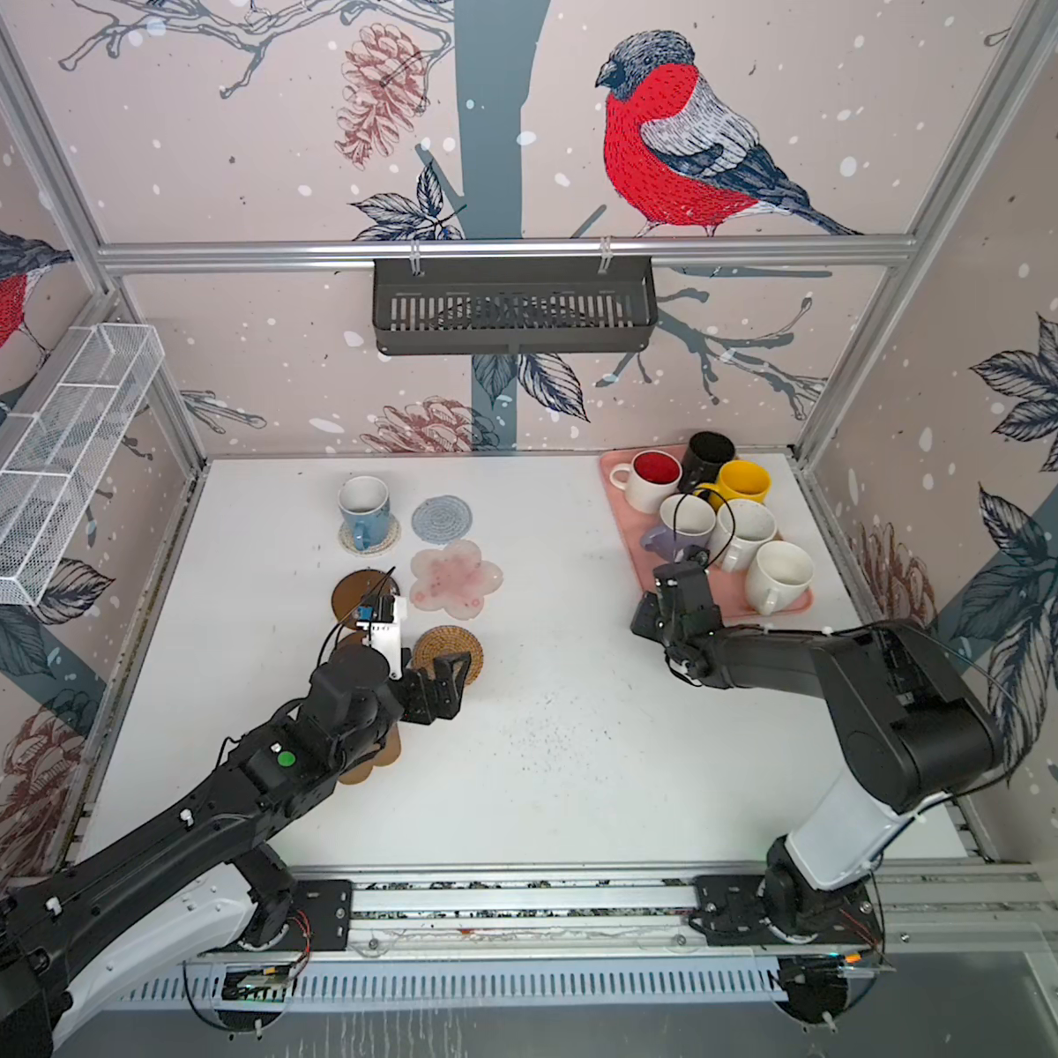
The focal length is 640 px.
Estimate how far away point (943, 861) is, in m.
0.803
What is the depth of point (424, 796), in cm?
84.9
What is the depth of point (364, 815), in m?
0.844
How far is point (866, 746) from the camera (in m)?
0.494
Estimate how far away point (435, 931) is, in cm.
73.8
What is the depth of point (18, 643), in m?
0.807
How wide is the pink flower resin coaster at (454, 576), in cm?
14.8
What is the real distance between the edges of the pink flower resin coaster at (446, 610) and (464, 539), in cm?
13.2
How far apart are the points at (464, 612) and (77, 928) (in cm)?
64.4
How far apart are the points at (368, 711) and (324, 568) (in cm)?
50.6
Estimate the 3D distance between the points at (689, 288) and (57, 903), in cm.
106.5
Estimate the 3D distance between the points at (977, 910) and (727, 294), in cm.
88.3
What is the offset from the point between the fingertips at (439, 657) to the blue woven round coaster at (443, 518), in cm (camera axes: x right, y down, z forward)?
-0.8, -16.7, 33.2
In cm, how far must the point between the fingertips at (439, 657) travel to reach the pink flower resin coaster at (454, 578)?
26.7
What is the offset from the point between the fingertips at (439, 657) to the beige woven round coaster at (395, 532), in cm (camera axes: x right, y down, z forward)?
-9.1, -14.4, 32.4
